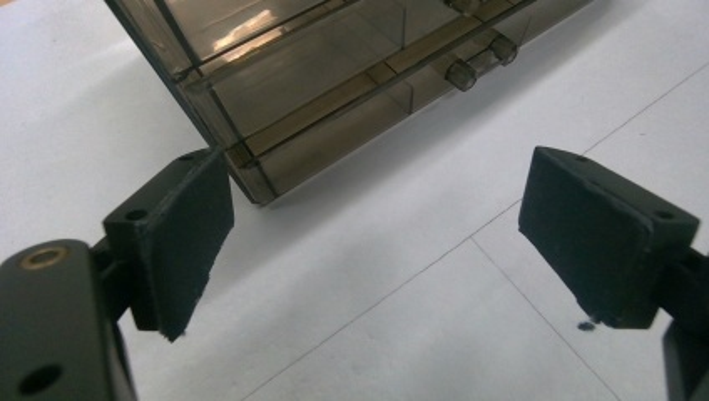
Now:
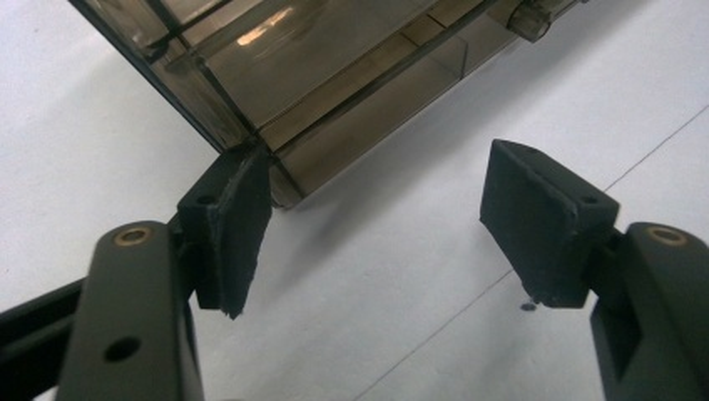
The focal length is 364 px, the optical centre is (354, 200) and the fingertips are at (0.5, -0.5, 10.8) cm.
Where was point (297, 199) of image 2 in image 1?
[271, 198]
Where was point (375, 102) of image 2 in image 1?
[339, 126]
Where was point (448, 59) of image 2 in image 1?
[400, 97]
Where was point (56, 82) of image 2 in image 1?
[68, 86]
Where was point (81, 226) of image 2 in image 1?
[83, 209]
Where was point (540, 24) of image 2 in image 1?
[469, 79]
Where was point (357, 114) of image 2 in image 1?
[324, 134]
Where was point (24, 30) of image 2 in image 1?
[43, 40]
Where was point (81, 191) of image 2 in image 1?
[85, 180]
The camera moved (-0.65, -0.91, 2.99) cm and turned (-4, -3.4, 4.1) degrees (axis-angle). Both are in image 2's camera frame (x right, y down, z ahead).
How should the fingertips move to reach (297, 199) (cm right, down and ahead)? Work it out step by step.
Match in image 1: (271, 198)
Lens distortion: small
With the camera's turn undone = (271, 198) rotated by (4, 3.4, -4.1) degrees = (292, 178)
Disparity in y = 178 - 199 = -21 px
Pixels from centre = 178 - 200 = -22 px
Depth = (focal length * move down - pixels from centre * move ahead) / disparity = (364 * (-0.91) - (-22) * 2.99) / (-21) = (-331.24 - (-65.78)) / (-21) = -265.46 / (-21) = 12.6 cm
Right of the camera = (x - centre x) * depth / focal length = (297 - 354) * 12.6 / 364 = -2.0 cm
Down from the camera = (y - centre y) * depth / focal length = (199 - 200) * 12.6 / 364 = 0.0 cm
Offset = (right, down, depth) - fingertips = (-2.0, 0.0, 12.6) - (0.5, -0.5, 10.8) = (-2.5, 0.5, 1.8) cm
Would the fingertips close on that exact spot? no
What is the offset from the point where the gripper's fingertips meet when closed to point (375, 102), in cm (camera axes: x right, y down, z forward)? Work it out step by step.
Match in image 1: (339, 126)
Lens distortion: small
With the camera's turn undone = (339, 126) rotated by (4, 3.4, -4.1) degrees = (354, 100)
Disparity in x = 354 - 375 = -21 px
Pixels from centre = 354 - 354 = 0 px
Depth = (focal length * move right - pixels from centre * move ahead) / disparity = (364 * (-0.65) - 0 * 2.99) / (-21) = (-236.6 - 0) / (-21) = -236.6 / (-21) = 11.3 cm
Right of the camera = (x - centre x) * depth / focal length = (375 - 354) * 11.3 / 364 = 0.7 cm
Down from the camera = (y - centre y) * depth / focal length = (102 - 200) * 11.3 / 364 = -3.0 cm
Offset = (right, down, depth) - fingertips = (0.7, -3.0, 11.3) - (0.5, -0.5, 10.8) = (0.2, -2.5, 0.5) cm
Would the fingertips close on that exact spot? no
